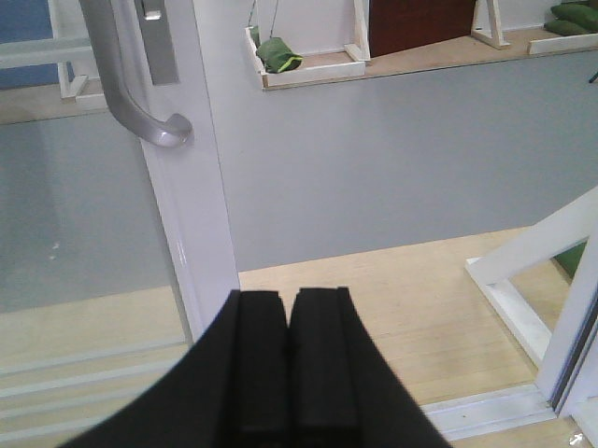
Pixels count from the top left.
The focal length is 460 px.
Query: In three-dimensional space, how far apart are the point at <282, 77> and the stile near <191, 204>? Answer in cm. Round it. Just the number.
Result: 222
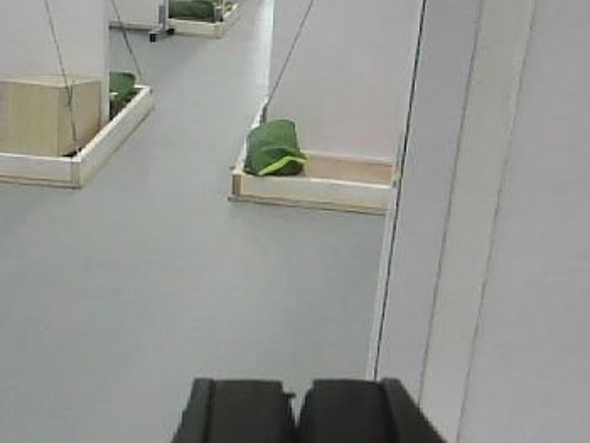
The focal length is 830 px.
Query: In three-dimensional space, how far apart are the point at <78, 408> and the point at <48, 400>? Answer in cm. Round it. Just the number.
Result: 7
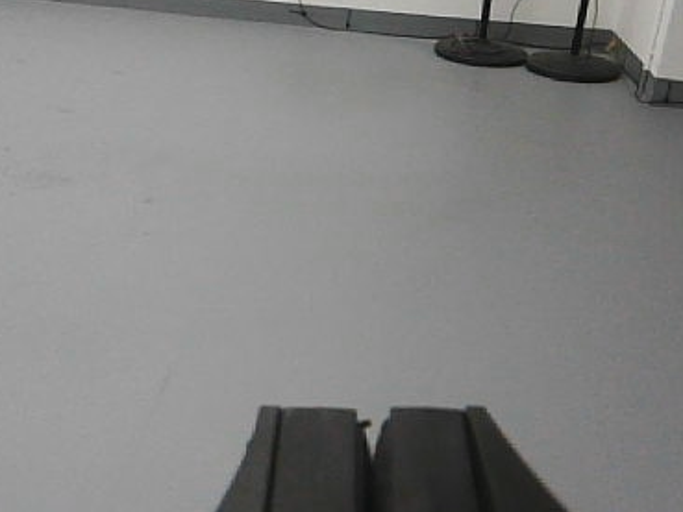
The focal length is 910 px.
Query: In three-dimensional space, how far apart are the point at <509, 265> and the point at <274, 61>? Answer in cm. Round it. Just the number.
Result: 167
